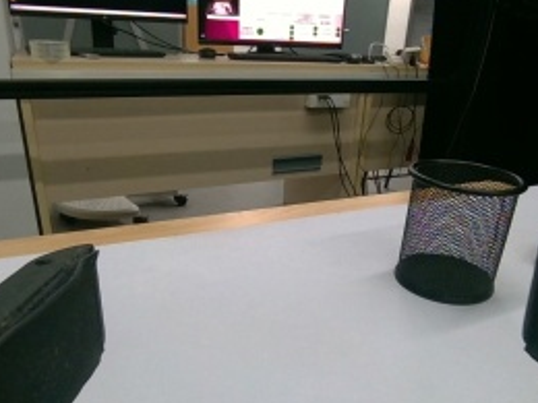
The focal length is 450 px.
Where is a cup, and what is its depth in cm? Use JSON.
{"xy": [464, 193], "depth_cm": 32.4}
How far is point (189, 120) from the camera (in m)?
1.485
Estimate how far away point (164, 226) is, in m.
0.546
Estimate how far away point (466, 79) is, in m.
1.453
